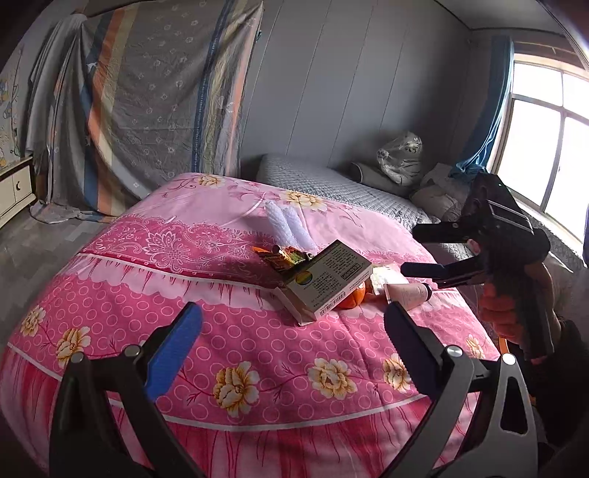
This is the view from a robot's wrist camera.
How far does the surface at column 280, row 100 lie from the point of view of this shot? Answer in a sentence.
Seen from the camera, the surface at column 280, row 100 lies at a depth of 161.6 cm.

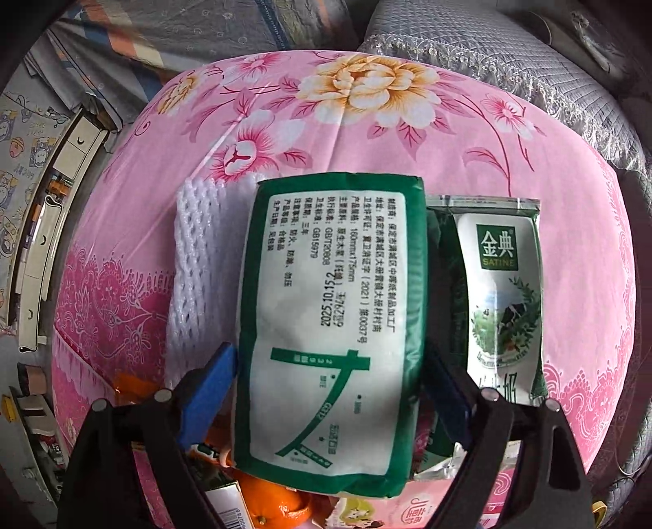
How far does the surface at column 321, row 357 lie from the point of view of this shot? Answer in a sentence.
Seen from the camera, the surface at column 321, row 357 lies at a depth of 8.9 cm.

